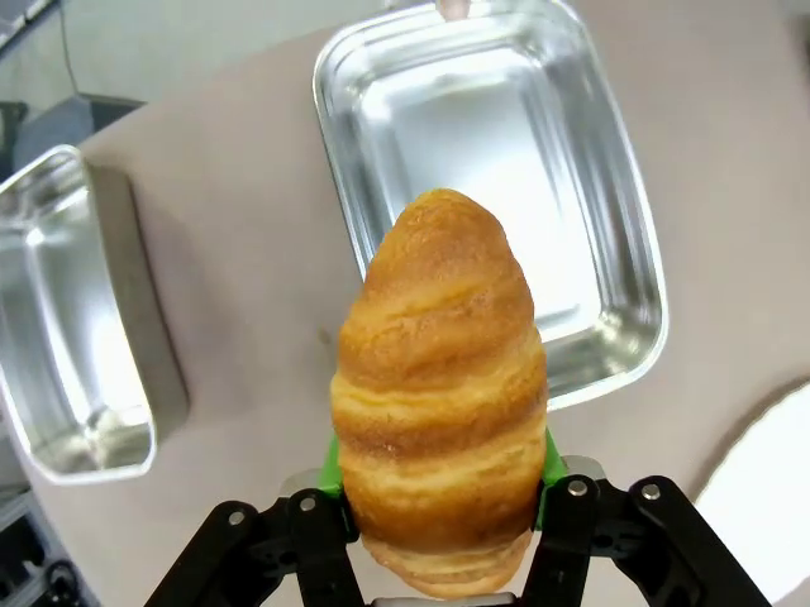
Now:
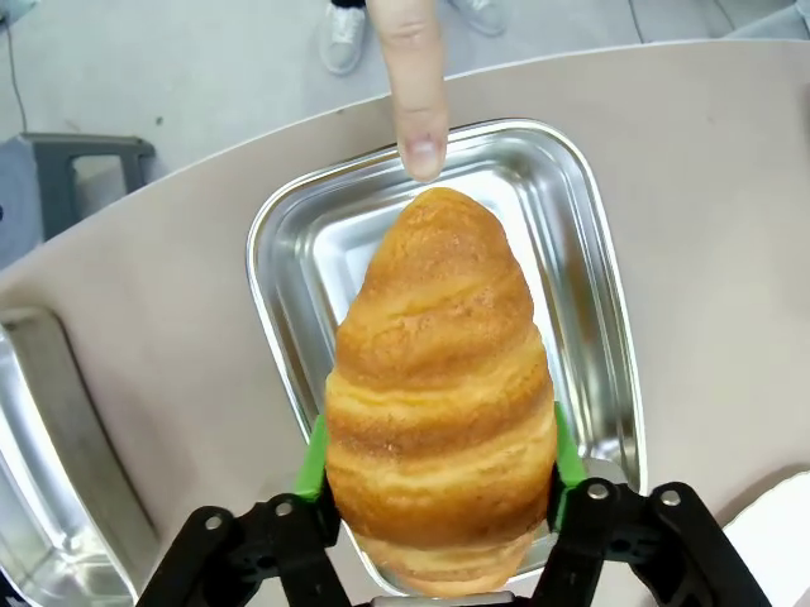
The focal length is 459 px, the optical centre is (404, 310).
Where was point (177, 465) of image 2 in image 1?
[219, 315]
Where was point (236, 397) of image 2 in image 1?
[283, 241]
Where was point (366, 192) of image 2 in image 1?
[406, 53]
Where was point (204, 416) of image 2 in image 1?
[251, 261]
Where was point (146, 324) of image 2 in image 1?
[208, 178]
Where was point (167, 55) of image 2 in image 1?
[217, 39]
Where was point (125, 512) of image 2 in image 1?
[160, 360]
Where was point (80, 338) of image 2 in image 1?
[143, 197]
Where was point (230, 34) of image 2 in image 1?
[279, 21]
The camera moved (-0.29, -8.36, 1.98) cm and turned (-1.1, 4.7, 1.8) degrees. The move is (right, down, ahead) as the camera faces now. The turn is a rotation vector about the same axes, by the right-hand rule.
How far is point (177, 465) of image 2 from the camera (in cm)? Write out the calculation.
Match in image 1: (219, 315)
Lens distortion: too large to triangulate
Depth ≈ 22.1 cm
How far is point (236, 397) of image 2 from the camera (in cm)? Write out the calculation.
Match in image 1: (283, 241)
Lens distortion: too large to triangulate
Depth ≈ 21.5 cm
